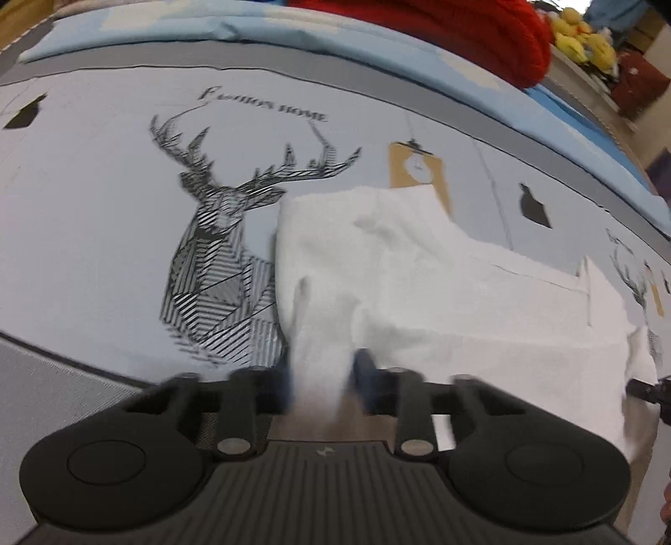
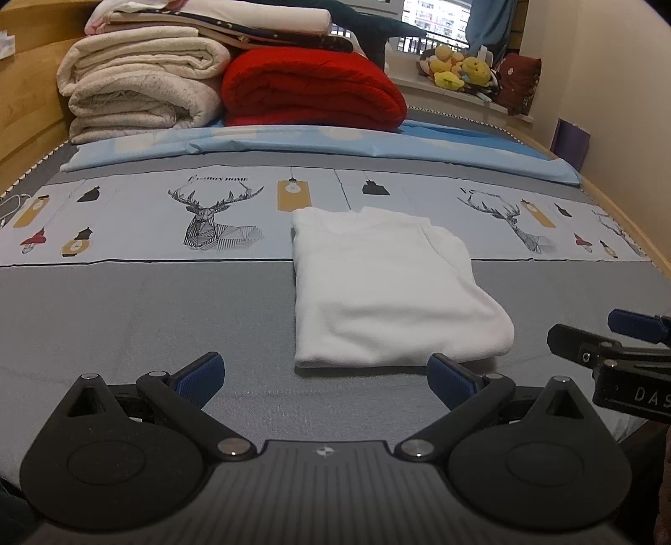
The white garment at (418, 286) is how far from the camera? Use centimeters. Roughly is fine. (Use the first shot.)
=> 19 cm
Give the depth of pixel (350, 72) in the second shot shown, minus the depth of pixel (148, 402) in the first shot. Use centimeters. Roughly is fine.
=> 66 cm
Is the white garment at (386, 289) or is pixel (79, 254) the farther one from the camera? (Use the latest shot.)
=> pixel (79, 254)
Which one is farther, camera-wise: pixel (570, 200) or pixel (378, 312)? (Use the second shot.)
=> pixel (570, 200)
